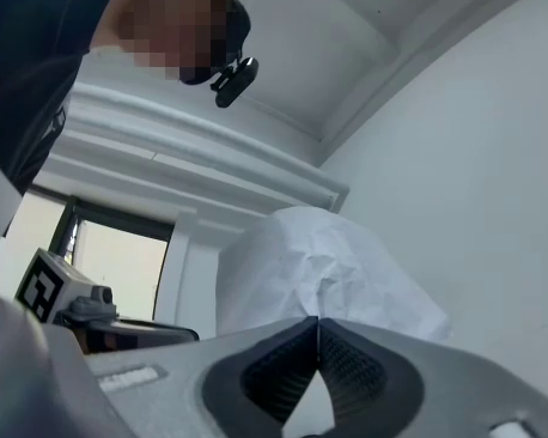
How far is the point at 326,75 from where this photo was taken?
169.8 cm

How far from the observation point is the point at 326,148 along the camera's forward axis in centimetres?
191.7

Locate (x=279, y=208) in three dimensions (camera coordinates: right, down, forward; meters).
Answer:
(0.044, -0.088, 1.553)

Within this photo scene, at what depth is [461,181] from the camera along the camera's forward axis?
0.532 m

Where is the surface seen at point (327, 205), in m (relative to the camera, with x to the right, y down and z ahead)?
(0.439, -0.119, 1.458)

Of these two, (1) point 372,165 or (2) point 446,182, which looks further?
(1) point 372,165

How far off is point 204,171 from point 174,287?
77.7 cm

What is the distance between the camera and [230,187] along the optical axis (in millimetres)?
1358

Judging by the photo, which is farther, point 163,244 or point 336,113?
point 336,113

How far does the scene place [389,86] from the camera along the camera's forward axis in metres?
1.161

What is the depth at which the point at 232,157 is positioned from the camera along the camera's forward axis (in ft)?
3.764

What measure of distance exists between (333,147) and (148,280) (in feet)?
6.693

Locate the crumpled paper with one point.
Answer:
[311, 268]

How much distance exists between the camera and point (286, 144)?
1.942 metres

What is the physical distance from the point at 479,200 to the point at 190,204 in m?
1.638

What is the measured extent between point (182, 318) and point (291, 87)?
2371 mm

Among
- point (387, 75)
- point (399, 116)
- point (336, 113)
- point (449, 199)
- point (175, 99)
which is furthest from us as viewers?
point (336, 113)

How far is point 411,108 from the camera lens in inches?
34.66
